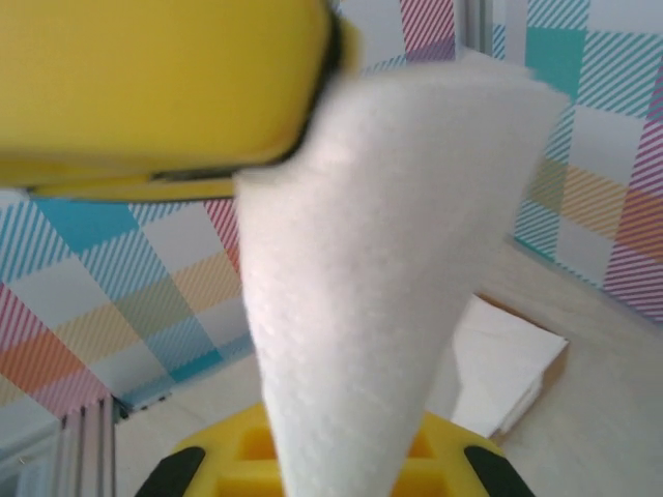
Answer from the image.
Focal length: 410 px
* **the spot at pixel (52,302) / the spot at pixel (577,297) distance (mm):** 736
* **point-to-point distance the spot at pixel (186,293)–the spot at pixel (211,287) (mm):** 38
* **the spot at pixel (55,127)–the spot at pixel (462,378) distance (mm):** 499
* **the spot at pixel (186,293) vs the spot at pixel (52,302) nearer camera:** spot at pixel (52,302)
* **lens-to-spot at pixel (462,378) distance (mm):** 470
* **range offset the spot at pixel (577,297) behind the spot at pixel (55,127) (mm):** 562
* **the spot at pixel (211,287) range from camera (mm):** 633
* **camera depth of the spot at pixel (602,258) (mm):** 585
